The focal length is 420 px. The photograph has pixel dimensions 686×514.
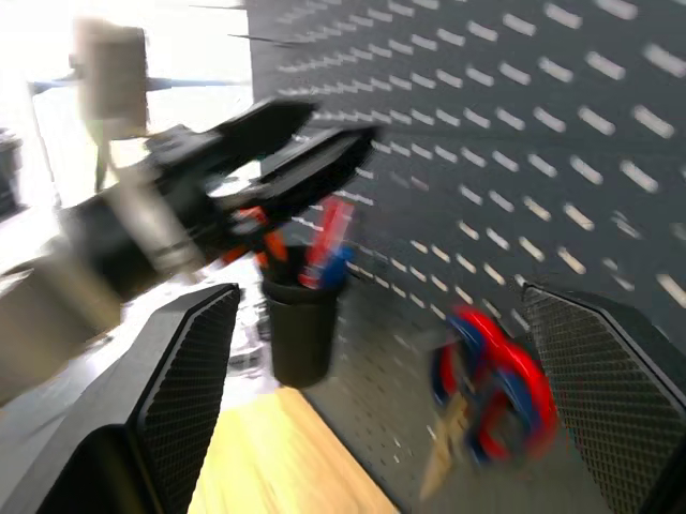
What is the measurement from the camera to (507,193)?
215 millimetres

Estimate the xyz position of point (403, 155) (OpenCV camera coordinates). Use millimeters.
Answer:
(43, -67, 278)

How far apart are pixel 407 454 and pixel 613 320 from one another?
14.36 inches

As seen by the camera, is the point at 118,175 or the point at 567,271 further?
the point at 567,271

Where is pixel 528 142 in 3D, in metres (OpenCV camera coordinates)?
(0.091, -0.054, 0.199)

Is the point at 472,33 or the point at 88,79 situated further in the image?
the point at 472,33

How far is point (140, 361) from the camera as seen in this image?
0.068m

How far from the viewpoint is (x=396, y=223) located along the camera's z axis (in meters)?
0.302

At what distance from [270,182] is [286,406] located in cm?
45.2

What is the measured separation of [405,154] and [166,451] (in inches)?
9.54

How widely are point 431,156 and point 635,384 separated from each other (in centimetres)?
20.6

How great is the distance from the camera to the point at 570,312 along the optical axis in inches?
3.35

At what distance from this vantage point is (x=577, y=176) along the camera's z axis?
18.1 cm

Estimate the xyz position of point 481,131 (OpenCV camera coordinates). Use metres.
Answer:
(0.075, -0.066, 0.220)

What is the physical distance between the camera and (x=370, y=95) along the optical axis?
11.70 inches

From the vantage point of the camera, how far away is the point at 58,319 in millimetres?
173

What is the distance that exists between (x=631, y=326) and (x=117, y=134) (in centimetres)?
16.9

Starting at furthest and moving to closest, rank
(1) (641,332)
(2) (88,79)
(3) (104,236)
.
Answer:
1. (3) (104,236)
2. (2) (88,79)
3. (1) (641,332)

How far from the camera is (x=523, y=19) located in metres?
0.190

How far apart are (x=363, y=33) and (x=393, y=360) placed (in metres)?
0.255

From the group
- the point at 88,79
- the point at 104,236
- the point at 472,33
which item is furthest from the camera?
the point at 472,33

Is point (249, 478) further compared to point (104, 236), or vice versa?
point (249, 478)

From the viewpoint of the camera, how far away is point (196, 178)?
185 mm
